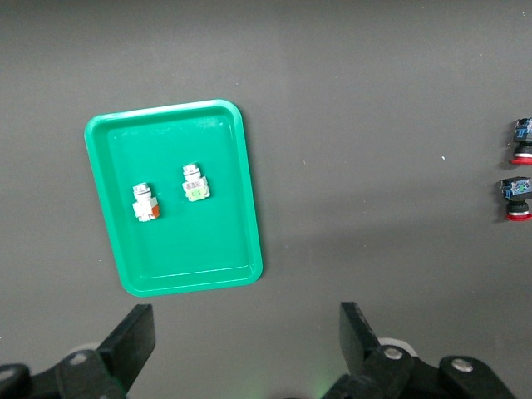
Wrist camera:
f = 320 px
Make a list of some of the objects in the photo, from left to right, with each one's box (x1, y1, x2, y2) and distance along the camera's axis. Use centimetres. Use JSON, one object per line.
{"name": "green plastic tray", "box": [85, 100, 263, 297], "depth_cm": 60.5}
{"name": "small white plastic part", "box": [133, 183, 160, 222], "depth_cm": 55.4}
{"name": "small white plastic part", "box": [182, 164, 210, 202], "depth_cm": 55.3}

